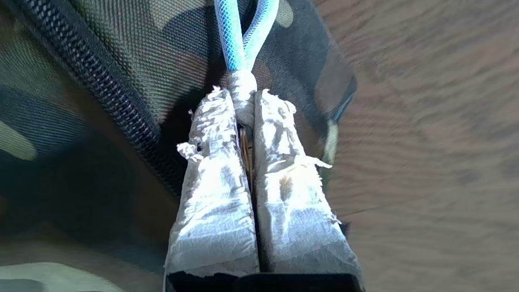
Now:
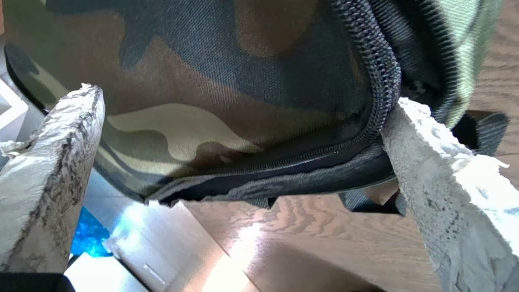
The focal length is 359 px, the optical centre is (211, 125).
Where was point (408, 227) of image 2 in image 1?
hidden
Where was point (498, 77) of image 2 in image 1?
[338, 150]
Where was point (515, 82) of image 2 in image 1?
[352, 154]
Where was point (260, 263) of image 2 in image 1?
out of view
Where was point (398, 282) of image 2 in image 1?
out of view
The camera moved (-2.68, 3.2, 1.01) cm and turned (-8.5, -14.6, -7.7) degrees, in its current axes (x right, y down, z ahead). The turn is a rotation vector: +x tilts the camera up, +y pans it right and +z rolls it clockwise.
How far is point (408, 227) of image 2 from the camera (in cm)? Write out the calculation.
In image 1: hidden, so can't triangulate
Depth by eye: about 39.4 cm
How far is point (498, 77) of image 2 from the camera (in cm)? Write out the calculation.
In image 1: (338, 150)
Lens distortion: small
Without the rotation = (338, 150) rotated by (8.5, 14.6, 7.7) degrees = (451, 122)
Parallax in x = 451 - 498 = -47 px
Pixels from centre = 451 - 211 = 240 px
Depth = (focal length * move right - pixels from centre * move ahead) / parallax = (359 * (-2.68) - 240 * 1.01) / (-47) = (-962.12 - 242.4) / (-47) = -1204.52 / (-47) = 25.6 cm
